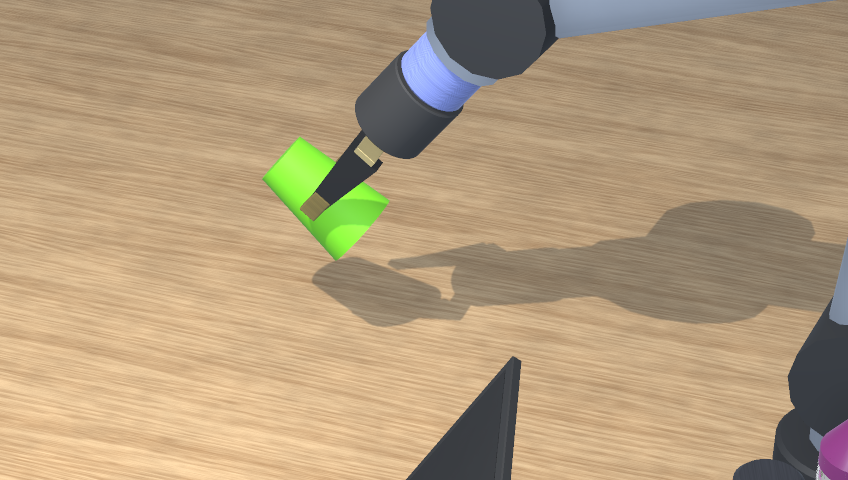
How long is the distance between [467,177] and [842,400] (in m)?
0.63

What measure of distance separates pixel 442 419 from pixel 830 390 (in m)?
0.34

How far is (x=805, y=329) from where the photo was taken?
2040mm

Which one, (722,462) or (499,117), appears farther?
(499,117)

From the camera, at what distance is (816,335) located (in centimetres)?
175.4

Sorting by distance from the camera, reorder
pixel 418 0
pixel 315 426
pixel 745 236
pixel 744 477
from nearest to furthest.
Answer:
pixel 744 477 → pixel 315 426 → pixel 745 236 → pixel 418 0

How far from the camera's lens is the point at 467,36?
1.76 m

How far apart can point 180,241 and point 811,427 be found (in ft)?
2.23

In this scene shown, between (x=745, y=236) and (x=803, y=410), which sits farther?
(x=745, y=236)

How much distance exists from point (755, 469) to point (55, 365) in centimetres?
66.5

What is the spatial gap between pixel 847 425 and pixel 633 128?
0.75 m

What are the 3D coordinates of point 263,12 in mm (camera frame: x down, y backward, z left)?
(-270, -2625, 190)

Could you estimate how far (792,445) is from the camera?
5.964 ft

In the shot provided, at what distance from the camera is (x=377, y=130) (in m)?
1.86

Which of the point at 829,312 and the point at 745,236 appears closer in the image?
the point at 829,312

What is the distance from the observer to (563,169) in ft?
7.55

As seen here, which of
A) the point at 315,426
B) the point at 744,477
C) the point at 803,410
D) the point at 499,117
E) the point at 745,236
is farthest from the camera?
the point at 499,117

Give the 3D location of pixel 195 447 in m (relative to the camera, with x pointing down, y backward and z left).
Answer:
(0.174, -1.856, 0.192)

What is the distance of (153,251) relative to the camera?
7.005ft

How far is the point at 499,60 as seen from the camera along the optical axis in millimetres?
1762

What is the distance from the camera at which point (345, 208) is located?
75.86 inches

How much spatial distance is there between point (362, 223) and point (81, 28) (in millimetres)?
769

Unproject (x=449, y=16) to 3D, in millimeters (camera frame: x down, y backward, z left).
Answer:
(-178, -1764, -20)
